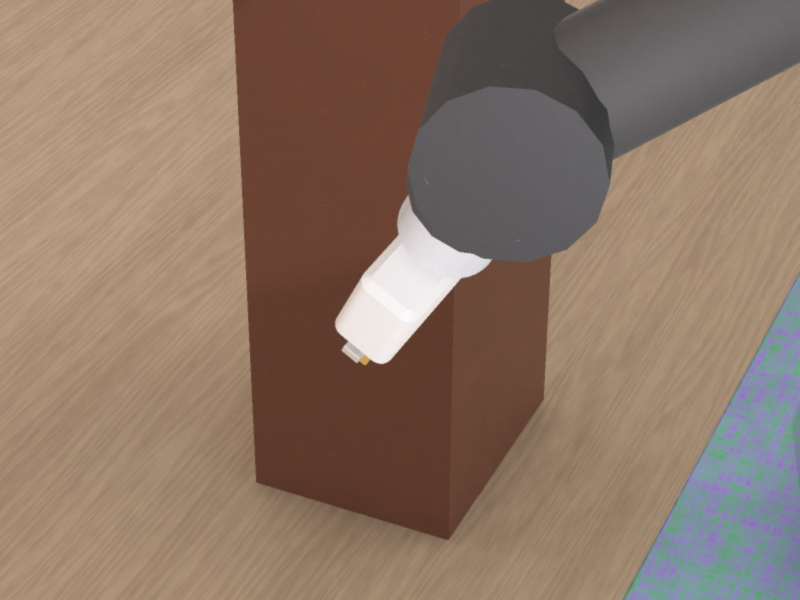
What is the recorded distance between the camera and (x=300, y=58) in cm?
203.5

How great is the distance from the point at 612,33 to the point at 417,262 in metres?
0.176

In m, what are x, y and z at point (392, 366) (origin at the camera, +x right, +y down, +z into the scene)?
(-0.008, 0.075, 2.197)

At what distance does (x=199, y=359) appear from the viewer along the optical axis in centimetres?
261.1

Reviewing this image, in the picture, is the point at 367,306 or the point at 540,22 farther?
the point at 367,306

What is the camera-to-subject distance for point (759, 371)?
4.403 feet

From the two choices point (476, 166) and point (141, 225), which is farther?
point (141, 225)

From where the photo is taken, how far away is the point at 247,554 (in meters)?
2.282

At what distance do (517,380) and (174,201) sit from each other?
0.777 metres

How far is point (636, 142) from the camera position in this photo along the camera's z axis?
937 millimetres

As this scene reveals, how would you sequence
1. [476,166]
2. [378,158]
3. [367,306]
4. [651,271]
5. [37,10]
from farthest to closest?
[37,10] → [651,271] → [378,158] → [367,306] → [476,166]

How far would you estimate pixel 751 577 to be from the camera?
1166 mm

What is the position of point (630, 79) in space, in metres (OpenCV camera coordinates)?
(0.108, -0.103, 0.912)

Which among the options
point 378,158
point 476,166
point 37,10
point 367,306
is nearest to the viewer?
point 476,166

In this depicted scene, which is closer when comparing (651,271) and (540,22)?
(540,22)

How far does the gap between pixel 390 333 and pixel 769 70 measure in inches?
9.53

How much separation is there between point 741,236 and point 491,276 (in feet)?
2.552

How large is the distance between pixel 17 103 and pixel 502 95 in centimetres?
244.9

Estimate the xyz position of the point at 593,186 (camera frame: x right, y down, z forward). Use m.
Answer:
(0.089, -0.052, 0.897)

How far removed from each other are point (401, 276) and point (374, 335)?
0.040 meters

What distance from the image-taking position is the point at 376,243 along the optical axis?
211.7 centimetres

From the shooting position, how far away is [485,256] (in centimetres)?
92.6

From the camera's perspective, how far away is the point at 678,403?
99.66 inches
